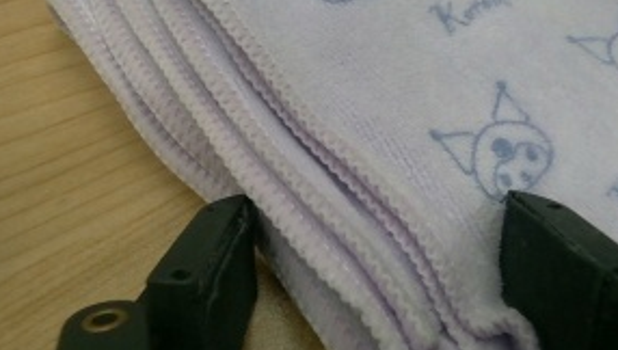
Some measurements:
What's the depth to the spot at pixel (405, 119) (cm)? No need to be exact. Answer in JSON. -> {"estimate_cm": 9}
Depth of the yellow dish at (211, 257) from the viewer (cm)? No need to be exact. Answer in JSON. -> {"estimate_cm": null}
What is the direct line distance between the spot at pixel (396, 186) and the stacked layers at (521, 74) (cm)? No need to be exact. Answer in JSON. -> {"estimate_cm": 4}
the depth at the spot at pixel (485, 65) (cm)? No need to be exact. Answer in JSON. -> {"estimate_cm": 10}
